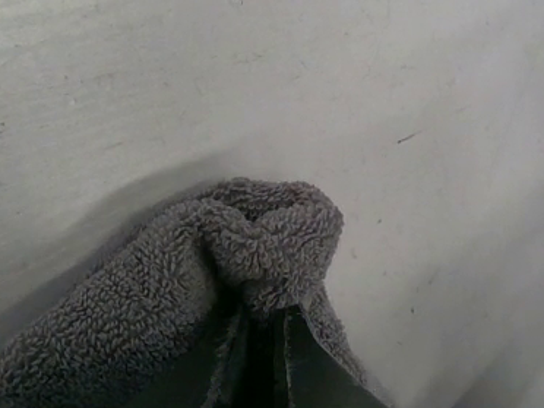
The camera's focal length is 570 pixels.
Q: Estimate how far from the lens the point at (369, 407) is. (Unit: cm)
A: Approx. 7.8 cm.
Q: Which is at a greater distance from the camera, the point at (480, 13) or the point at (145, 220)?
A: The point at (480, 13).
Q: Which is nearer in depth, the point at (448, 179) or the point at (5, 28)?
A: The point at (5, 28).
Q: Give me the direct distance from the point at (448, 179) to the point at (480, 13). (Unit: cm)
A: Approx. 6.7 cm.
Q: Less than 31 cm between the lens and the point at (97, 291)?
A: Yep.
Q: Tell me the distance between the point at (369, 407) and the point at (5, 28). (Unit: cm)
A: Approx. 10.5 cm.
